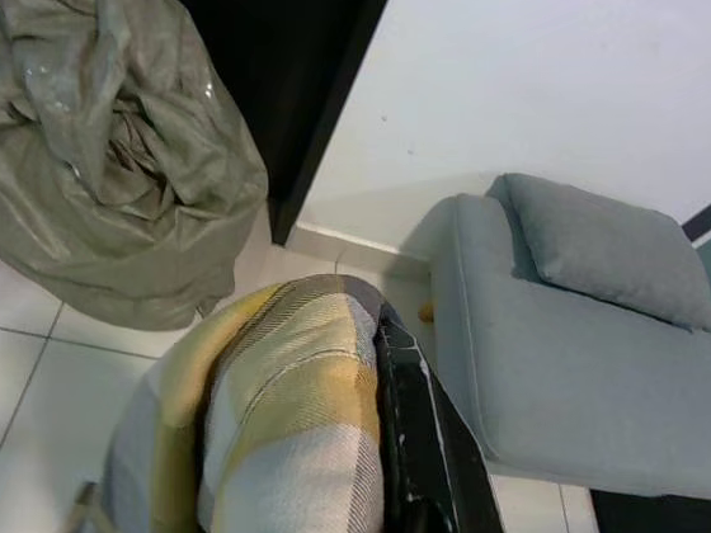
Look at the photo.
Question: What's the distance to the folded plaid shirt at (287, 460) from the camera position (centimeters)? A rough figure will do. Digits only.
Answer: 7

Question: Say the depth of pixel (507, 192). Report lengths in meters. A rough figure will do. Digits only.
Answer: 1.03

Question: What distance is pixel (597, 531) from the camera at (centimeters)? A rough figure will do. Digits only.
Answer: 113

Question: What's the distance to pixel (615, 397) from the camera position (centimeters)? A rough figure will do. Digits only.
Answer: 87

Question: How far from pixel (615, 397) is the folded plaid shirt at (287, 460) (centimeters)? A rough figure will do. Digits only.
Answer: 94

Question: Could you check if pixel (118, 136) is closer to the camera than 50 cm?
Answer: No

